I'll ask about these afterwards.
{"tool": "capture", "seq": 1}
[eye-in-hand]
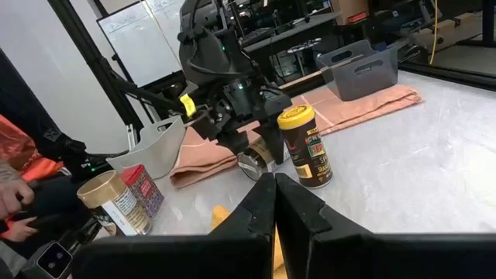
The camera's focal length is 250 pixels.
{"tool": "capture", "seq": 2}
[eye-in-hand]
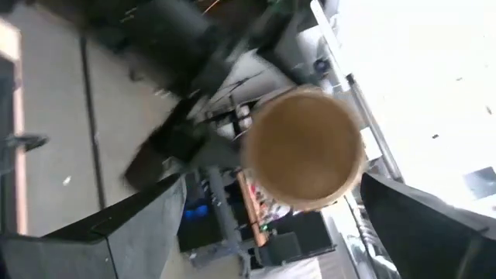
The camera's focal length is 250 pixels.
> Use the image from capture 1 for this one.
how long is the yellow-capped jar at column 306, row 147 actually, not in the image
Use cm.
11.8
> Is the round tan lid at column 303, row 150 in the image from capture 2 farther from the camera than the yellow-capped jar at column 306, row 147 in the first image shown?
No
